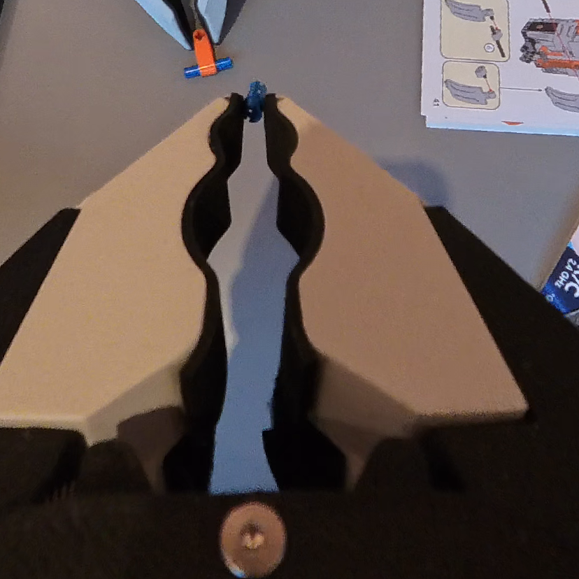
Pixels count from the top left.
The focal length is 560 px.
(1) How far back from the lens is pixel (124, 233)?
[A] 0.090 m
[B] 0.044 m
[C] 0.063 m
Solution: A
(2) How far back from the lens is pixel (268, 216)?
[A] 0.135 m
[B] 0.263 m
Solution: B
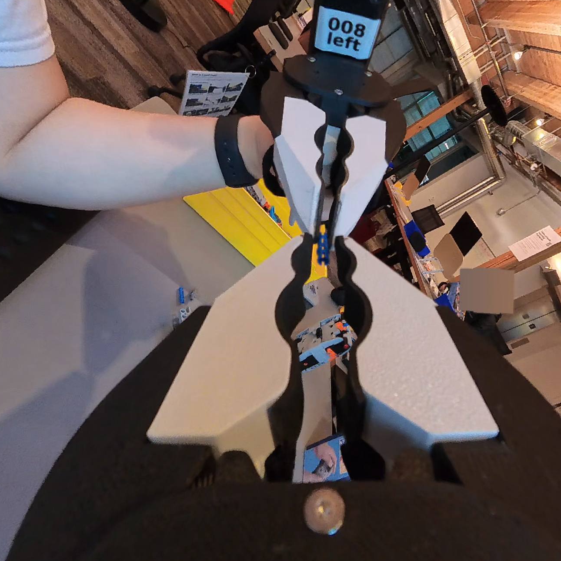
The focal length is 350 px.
(3) How far back from the lens is pixel (47, 378)?
[A] 0.206 m
[B] 0.336 m
[C] 0.078 m
[D] 0.126 m
Solution: B
(4) How far back from the lens is pixel (369, 208)?
[A] 2.221 m
[B] 1.393 m
[C] 3.540 m
[D] 5.644 m
Solution: C
